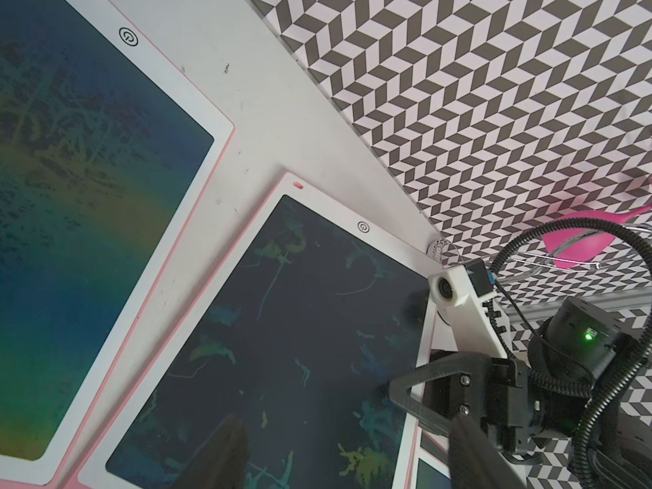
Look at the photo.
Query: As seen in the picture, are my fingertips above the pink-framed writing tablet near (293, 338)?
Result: no
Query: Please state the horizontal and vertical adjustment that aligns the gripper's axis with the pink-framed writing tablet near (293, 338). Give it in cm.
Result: left 2.2 / down 10.1
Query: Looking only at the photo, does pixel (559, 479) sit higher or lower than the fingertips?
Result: lower
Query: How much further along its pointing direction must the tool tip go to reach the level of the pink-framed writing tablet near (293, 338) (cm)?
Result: 14.5
